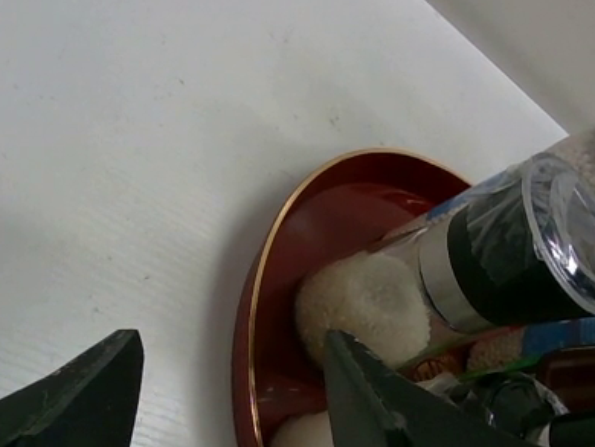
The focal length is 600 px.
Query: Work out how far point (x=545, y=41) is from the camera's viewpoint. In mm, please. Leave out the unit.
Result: 603
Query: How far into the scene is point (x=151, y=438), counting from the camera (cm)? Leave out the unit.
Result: 22.5
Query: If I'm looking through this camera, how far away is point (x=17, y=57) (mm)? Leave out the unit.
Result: 256
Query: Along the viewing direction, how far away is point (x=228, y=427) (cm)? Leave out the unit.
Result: 24.8
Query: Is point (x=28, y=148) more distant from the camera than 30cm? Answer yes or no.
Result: No
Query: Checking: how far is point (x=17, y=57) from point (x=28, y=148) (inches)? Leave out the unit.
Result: 1.8
